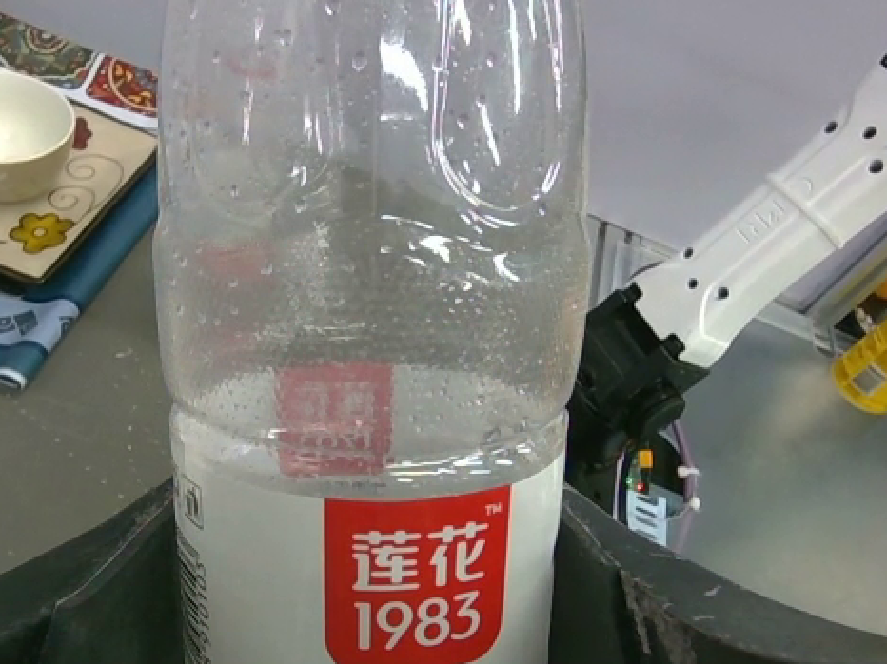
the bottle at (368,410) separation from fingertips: 6.1 centimetres
